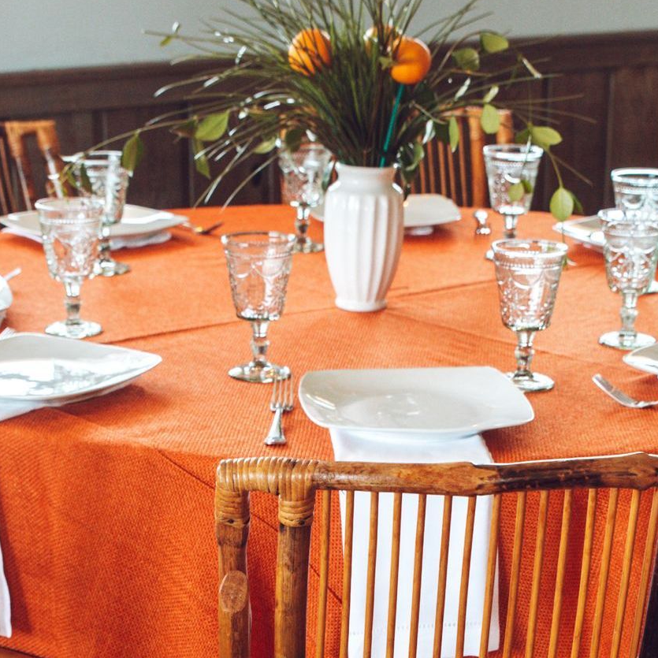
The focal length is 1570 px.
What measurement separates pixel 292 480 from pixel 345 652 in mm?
192

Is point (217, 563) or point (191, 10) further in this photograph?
point (191, 10)

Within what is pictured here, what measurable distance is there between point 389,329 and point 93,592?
64 centimetres

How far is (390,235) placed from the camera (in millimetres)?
2228

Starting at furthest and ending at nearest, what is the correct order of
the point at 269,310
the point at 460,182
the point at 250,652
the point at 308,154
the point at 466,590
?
the point at 460,182, the point at 308,154, the point at 269,310, the point at 250,652, the point at 466,590

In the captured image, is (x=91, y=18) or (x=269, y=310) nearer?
(x=269, y=310)

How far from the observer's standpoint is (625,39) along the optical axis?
4431 millimetres

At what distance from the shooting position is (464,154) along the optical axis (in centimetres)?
346

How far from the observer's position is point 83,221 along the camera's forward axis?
2082mm

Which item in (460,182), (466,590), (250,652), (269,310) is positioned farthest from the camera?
(460,182)

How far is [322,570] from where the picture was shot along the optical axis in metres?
1.51

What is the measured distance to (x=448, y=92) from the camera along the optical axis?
2.59 meters

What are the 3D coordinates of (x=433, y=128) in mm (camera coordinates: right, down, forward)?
(143, -269, 2165)

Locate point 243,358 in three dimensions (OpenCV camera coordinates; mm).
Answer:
(-111, 39, 2046)

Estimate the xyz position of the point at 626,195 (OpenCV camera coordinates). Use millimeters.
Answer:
(479, -215, 2553)

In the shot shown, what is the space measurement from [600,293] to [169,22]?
1.64 m

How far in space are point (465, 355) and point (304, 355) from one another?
0.69 feet

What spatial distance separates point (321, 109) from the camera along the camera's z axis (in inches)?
83.6

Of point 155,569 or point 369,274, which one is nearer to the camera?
point 155,569

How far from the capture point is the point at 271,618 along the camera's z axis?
5.67 feet

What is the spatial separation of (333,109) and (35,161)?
155cm

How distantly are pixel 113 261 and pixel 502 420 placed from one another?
40.7 inches

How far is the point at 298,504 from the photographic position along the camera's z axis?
52.0 inches
